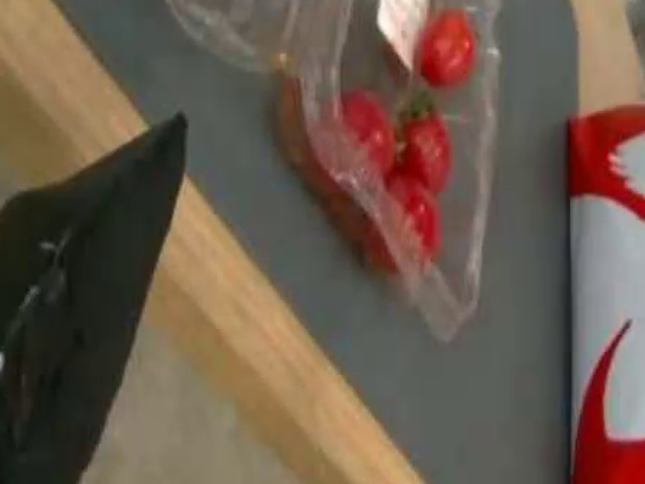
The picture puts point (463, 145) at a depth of 10.3 inches.
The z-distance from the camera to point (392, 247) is 8.5 inches.
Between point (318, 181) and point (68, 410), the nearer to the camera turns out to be point (68, 410).
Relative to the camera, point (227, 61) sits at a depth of 7.8 inches.
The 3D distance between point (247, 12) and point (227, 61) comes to 0.5 inches.
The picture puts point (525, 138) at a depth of 16.3 inches.
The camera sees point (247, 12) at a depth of 7.9 inches.
